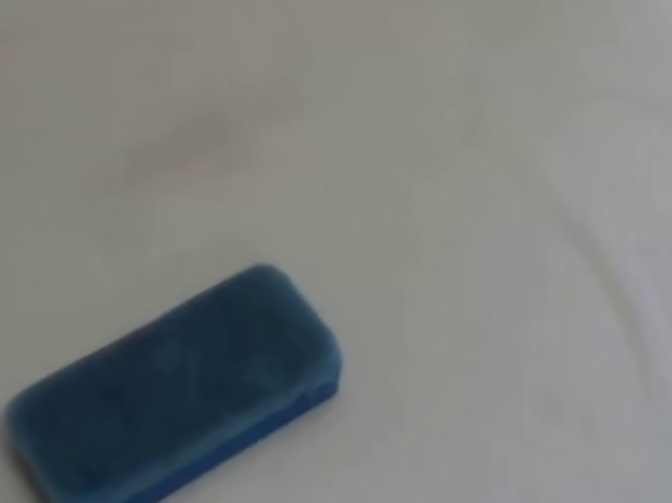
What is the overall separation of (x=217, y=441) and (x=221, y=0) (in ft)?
0.78

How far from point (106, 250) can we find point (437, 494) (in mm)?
161

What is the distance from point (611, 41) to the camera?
0.52 meters

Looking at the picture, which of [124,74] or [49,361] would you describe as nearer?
[49,361]

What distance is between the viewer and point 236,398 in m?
0.38

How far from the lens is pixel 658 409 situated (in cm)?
40.9

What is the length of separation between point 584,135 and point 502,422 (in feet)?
0.48

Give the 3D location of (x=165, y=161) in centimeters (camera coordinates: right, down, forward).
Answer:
(-7.1, -3.7, 47.2)

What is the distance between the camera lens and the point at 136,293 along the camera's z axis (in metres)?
0.43

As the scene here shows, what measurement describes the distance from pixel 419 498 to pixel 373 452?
23mm

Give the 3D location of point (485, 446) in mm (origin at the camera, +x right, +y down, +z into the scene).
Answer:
(53, 69, 399)

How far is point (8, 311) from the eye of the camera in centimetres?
42.6

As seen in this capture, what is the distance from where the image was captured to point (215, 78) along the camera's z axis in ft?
1.64

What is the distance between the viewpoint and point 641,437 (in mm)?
402

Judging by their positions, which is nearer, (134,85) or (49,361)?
(49,361)

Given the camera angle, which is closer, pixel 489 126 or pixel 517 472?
pixel 517 472

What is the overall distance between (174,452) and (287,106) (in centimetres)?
17.9

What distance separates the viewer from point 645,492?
0.39 meters

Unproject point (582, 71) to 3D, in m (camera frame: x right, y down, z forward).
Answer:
(0.110, -0.080, 0.510)

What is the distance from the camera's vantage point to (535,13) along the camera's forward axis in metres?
0.53

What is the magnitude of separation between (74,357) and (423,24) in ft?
0.74
